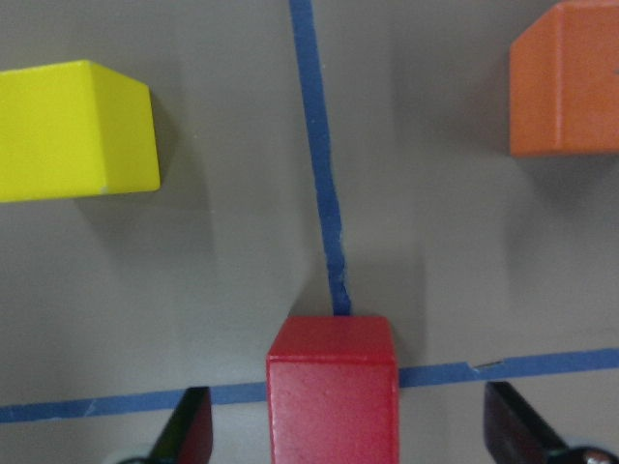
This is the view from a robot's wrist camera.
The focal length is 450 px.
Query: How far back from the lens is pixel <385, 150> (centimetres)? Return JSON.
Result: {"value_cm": 20.2}
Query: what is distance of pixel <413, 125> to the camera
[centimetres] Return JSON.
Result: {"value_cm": 19.9}
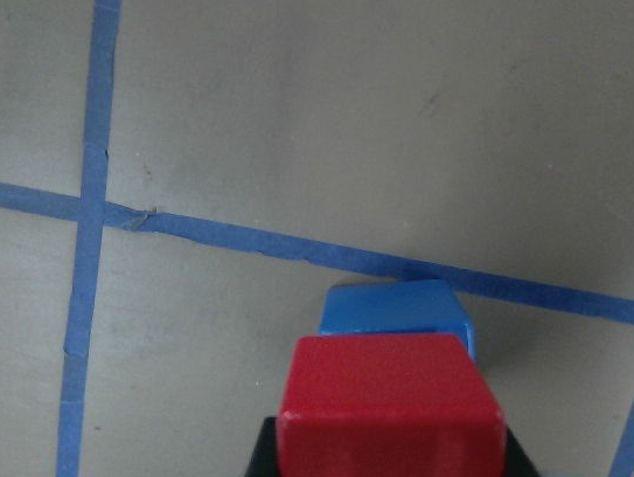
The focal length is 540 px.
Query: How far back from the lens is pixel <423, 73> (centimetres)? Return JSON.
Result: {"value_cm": 20.1}
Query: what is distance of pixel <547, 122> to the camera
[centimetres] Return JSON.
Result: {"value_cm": 20.1}
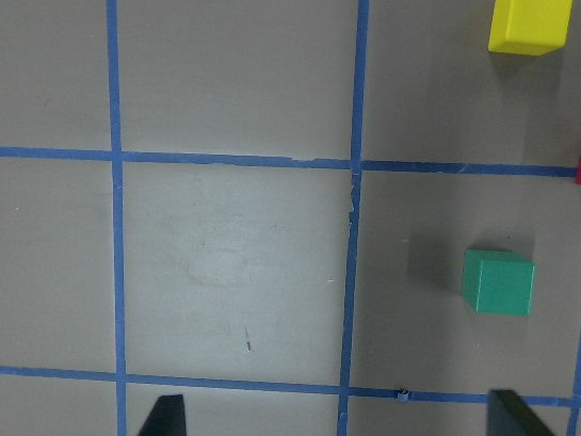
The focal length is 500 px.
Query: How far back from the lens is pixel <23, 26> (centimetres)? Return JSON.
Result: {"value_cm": 47.7}
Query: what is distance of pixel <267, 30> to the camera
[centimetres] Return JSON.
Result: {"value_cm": 46.3}
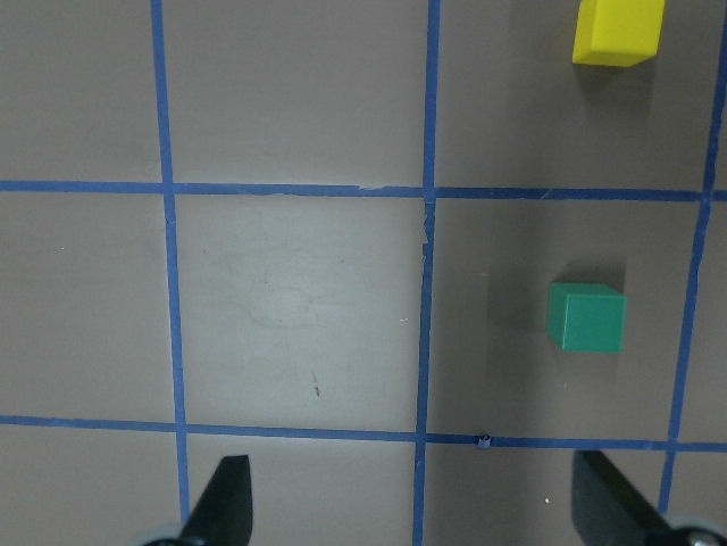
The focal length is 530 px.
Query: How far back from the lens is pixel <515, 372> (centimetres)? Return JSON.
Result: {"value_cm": 50.4}
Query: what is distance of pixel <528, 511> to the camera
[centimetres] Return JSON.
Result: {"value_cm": 53.7}
